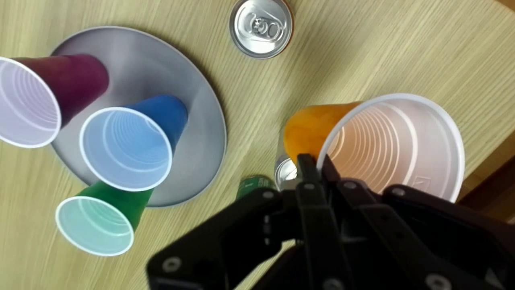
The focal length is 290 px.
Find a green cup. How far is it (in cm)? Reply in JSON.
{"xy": [97, 214], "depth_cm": 38.4}
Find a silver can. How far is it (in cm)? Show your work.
Position in the image: (262, 17)
Edge pixels: (229, 29), (293, 29)
Apparent span = 293 - 229 = 64 px
True span: about 5.4 cm
Distance from the camera = focal length * true span / apparent span = 290 * 5.4 / 64 = 24.5 cm
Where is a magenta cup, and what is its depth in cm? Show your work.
Position in the image: (52, 85)
Edge pixels: (54, 56), (54, 138)
Apparent span = 138 - 56 = 82 px
True span: about 8.3 cm
Distance from the camera = focal length * true span / apparent span = 290 * 8.3 / 82 = 29.4 cm
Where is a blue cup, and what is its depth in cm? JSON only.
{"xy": [131, 133], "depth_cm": 36.4}
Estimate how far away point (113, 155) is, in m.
0.327
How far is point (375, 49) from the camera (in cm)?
34.2
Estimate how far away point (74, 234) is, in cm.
36.1
